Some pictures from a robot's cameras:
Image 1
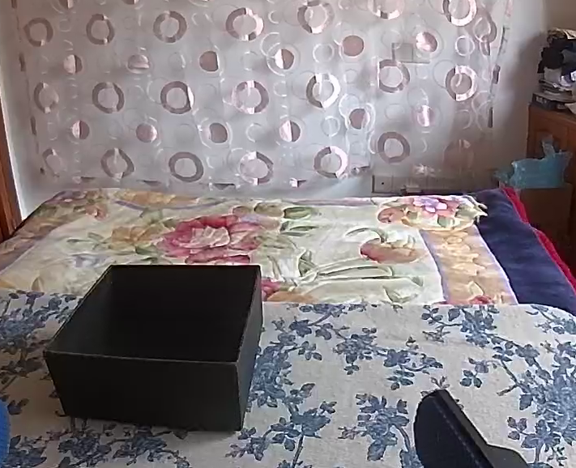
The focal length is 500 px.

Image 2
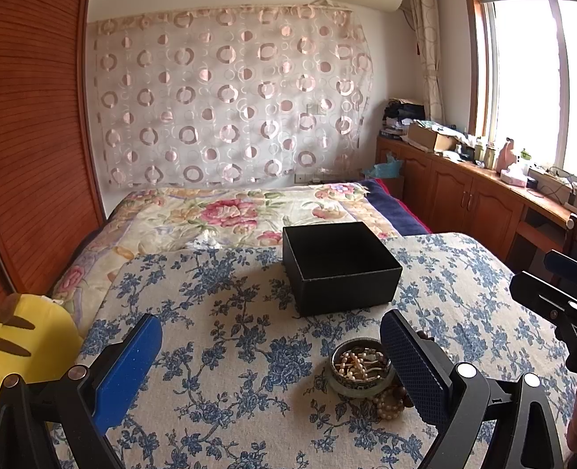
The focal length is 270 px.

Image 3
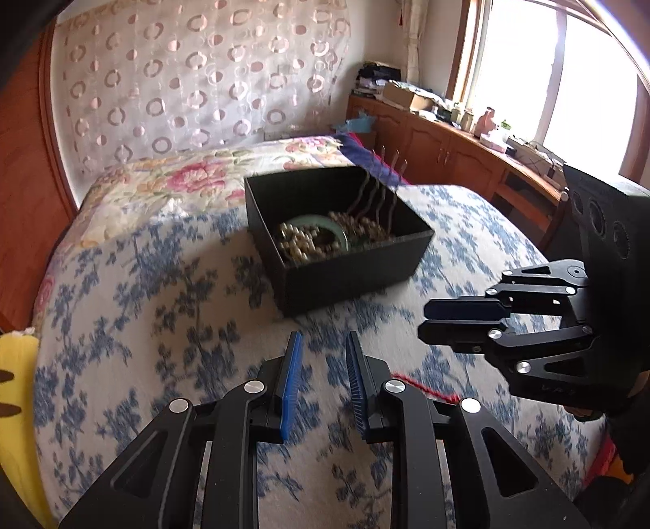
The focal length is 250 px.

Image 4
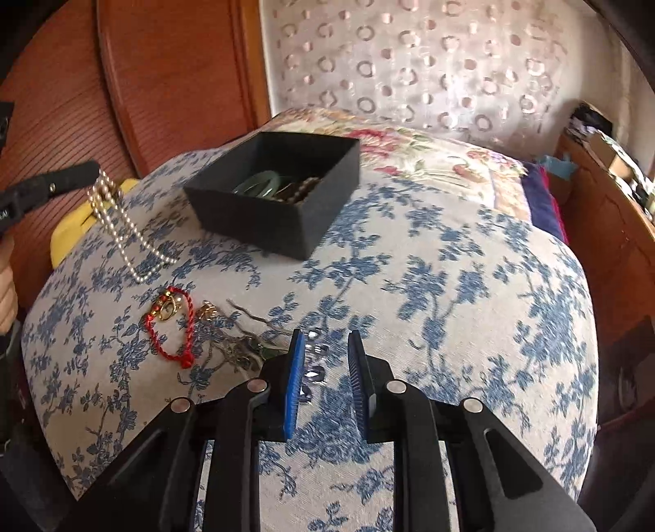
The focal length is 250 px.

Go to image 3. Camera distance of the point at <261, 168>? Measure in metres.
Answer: The depth is 0.99 meters.
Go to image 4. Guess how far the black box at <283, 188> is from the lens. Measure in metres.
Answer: The camera is 0.23 meters from the black box at <283, 188>.
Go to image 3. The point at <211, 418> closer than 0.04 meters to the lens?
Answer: No.
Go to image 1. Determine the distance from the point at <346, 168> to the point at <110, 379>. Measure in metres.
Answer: Around 2.02 meters, point to point.
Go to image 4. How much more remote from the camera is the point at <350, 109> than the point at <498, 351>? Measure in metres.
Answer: The point at <350, 109> sits 1.62 meters further back.
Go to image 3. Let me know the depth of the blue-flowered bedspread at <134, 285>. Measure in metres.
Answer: The camera is 0.19 meters from the blue-flowered bedspread at <134, 285>.
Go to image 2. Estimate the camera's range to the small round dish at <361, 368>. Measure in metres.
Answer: Roughly 0.23 meters from the viewpoint.
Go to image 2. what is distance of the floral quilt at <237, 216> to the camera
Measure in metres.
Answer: The camera is 1.23 meters from the floral quilt at <237, 216>.
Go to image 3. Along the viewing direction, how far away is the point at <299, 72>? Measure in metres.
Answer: Roughly 1.47 meters from the viewpoint.
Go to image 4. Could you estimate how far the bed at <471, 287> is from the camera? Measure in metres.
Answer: It's about 0.18 meters away.
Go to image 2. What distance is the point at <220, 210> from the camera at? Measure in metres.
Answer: 1.28 meters or so.
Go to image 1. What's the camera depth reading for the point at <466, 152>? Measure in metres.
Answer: The camera is 2.15 meters from the point at <466, 152>.
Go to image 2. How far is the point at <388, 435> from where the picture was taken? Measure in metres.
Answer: Maybe 0.18 meters.
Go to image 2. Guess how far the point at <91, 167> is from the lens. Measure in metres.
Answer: About 1.04 meters from the camera.
